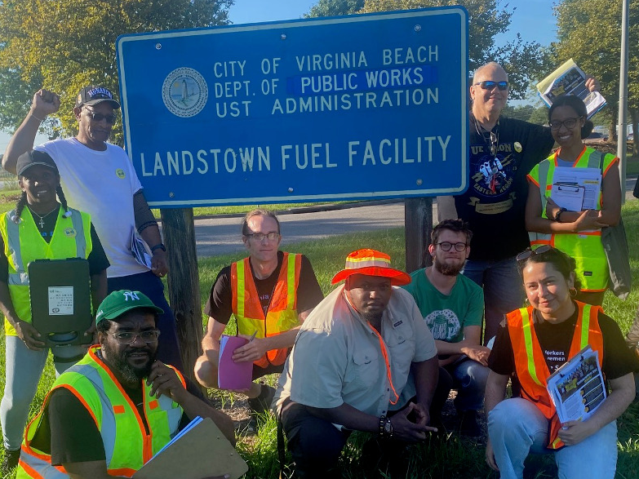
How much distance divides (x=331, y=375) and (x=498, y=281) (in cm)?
178

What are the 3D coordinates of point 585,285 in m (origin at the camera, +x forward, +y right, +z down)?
(4.15, 1.71, 0.30)

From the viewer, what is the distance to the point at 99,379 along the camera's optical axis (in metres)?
2.63

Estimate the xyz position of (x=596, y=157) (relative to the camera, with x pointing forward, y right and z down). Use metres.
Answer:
(4.13, 1.76, -0.52)

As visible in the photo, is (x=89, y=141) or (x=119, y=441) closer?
(x=119, y=441)

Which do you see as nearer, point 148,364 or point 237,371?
point 148,364

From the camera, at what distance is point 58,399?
2.52 metres

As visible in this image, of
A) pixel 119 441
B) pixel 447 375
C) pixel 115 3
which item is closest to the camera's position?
pixel 119 441

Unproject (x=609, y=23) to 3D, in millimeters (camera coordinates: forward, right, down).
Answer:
(26316, 11607, -8653)

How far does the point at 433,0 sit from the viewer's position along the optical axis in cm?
2670

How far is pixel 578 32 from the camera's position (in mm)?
27265

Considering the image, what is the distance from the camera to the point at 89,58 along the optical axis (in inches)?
884

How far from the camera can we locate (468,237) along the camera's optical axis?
386 centimetres

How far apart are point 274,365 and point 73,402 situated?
1.74 metres

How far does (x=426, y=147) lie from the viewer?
12.8ft

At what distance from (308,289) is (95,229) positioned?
1.32 metres

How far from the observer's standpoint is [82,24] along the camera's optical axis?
21.8 m

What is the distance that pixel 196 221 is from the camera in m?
17.3

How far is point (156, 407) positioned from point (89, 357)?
37cm

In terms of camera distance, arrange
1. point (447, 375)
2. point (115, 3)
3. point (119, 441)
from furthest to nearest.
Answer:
point (115, 3) > point (447, 375) > point (119, 441)

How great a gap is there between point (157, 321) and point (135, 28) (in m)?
20.9

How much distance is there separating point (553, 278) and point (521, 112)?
44908mm

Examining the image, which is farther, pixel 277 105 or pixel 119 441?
pixel 277 105
